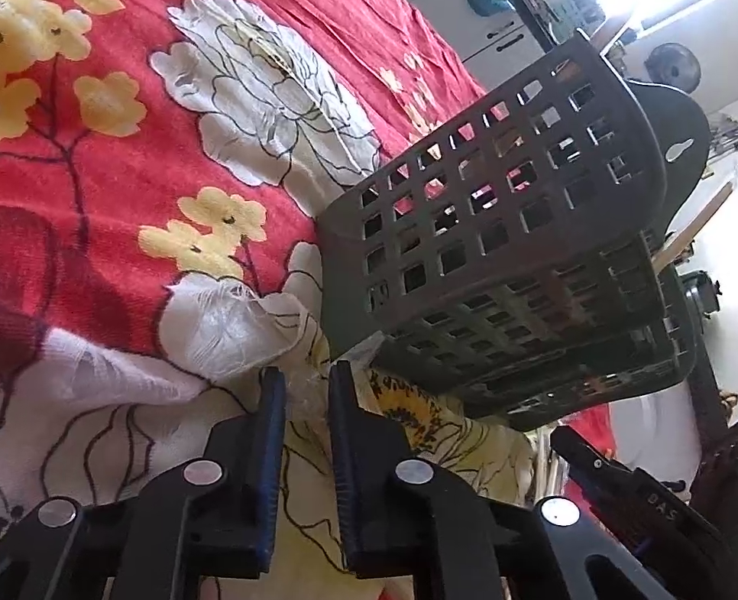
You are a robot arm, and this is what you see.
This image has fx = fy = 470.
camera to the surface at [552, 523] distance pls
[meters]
0.068 meters.
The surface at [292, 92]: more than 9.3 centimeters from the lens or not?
Yes.
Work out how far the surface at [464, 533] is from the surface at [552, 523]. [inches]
0.6 inches.
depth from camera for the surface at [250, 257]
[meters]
0.135 meters.
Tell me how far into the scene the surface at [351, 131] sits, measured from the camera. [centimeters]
20.2 centimeters.
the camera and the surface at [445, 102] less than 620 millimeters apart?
Yes.
